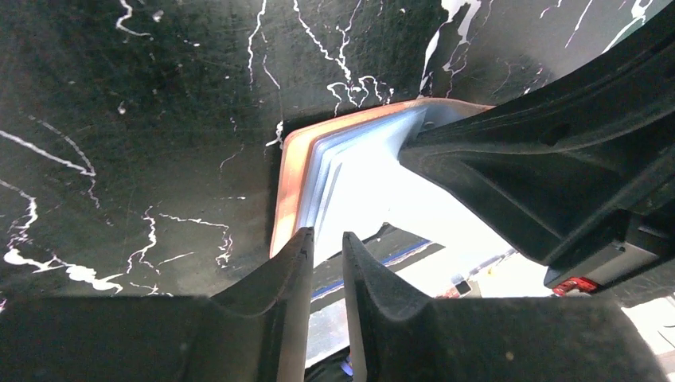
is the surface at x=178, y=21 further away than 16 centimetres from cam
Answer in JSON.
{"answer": false}
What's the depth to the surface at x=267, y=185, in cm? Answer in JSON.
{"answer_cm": 15.5}
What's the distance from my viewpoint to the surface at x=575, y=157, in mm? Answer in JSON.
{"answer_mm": 104}
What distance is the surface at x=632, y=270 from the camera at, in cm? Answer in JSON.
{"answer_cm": 10.5}
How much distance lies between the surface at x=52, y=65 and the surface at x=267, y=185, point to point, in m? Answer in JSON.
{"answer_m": 0.089}
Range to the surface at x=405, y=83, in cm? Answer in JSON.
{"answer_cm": 14.3}
